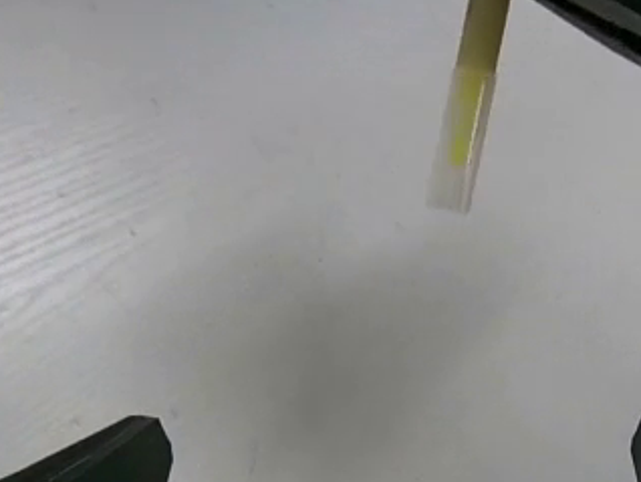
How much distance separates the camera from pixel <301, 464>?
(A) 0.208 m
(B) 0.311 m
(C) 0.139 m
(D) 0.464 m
B
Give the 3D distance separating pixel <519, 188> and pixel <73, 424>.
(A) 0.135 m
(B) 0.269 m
B
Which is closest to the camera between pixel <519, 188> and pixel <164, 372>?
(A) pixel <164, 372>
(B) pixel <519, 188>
A
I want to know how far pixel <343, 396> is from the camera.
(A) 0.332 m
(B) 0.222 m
A
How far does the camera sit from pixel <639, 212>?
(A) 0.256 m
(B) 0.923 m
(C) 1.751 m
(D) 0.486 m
D
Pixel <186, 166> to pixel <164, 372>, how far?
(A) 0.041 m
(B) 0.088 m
B
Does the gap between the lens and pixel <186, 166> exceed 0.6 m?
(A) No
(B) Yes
A
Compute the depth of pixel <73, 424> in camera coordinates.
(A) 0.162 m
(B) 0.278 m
B
